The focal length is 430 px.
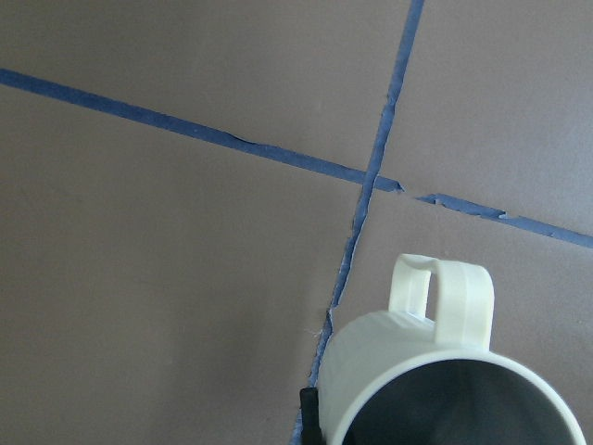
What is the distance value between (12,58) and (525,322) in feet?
1.447

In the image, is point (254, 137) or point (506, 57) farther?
point (506, 57)

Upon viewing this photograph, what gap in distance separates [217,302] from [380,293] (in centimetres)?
12.9

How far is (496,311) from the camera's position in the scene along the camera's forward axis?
0.371m

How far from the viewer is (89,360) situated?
309 millimetres

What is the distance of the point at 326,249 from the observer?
1.092ft

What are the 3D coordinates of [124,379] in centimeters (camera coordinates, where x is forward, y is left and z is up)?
(31.6, 12.7, -11.4)

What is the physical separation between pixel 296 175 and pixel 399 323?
150 millimetres

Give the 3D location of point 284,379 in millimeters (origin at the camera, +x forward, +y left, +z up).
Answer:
(341, 10, -122)

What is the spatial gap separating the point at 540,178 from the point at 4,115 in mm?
404

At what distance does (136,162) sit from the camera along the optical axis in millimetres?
297

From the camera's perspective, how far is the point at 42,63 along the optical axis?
0.910 feet

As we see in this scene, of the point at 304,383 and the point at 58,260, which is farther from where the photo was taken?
the point at 304,383

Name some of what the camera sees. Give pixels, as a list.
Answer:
- cup [417, 371]

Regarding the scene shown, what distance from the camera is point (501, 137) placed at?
0.349 m

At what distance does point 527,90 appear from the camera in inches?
13.69

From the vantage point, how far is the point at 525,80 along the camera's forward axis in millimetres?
346

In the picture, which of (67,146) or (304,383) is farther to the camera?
(304,383)
